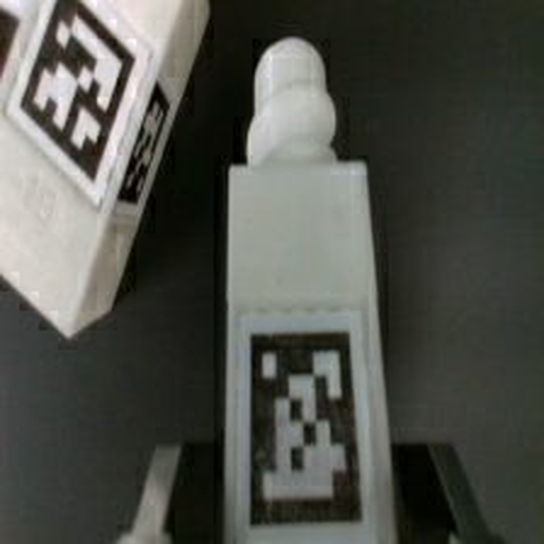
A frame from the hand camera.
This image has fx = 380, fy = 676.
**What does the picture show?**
A gripper is at a white block with a rounded, ridged knob on its end, with another white piece nearby on a dark surface.

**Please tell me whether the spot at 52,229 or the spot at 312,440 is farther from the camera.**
The spot at 52,229.

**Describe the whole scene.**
A white block with a ridged, rounded end lies between the gripper's fingers at the bottom of the view. Another white piece is at the upper left, and both carry black-and-white square markers. The background is a plain dark grey surface.

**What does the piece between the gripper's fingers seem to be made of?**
It seems to be made of white plastic.

